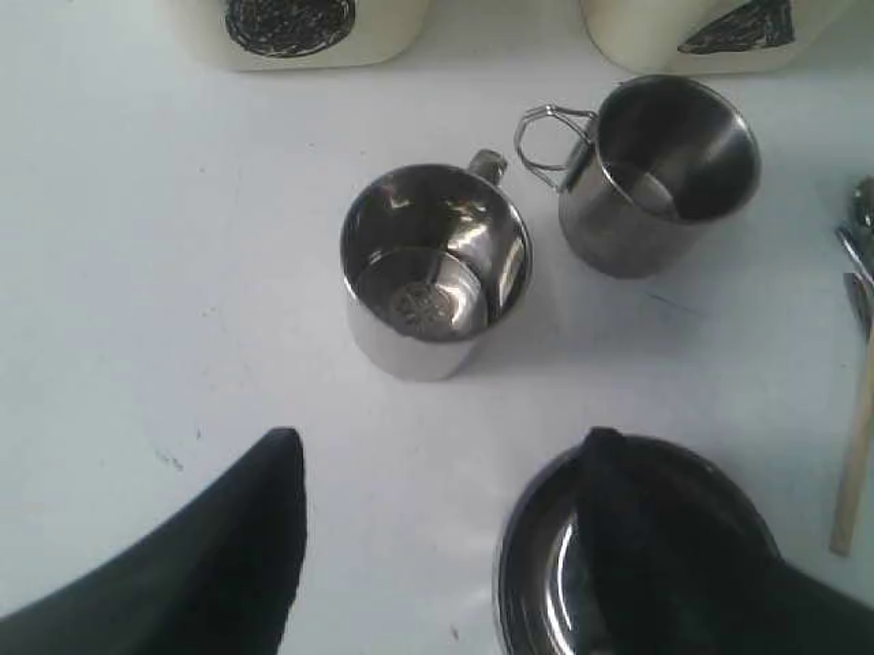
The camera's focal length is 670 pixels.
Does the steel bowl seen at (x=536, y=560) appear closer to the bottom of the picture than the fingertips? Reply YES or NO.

YES

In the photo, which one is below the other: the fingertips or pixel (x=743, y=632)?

pixel (x=743, y=632)

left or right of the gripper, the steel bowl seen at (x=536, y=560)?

right

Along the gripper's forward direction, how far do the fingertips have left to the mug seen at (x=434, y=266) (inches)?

approx. 9.1 in

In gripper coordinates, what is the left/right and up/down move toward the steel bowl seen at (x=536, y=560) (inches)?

right 1.7 in; down 5.5 in

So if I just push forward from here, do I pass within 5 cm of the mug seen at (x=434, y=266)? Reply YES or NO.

YES

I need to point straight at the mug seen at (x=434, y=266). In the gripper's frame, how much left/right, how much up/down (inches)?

left 0.1 in; down 1.4 in

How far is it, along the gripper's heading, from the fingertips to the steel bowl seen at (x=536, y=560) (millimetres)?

approx. 137 mm

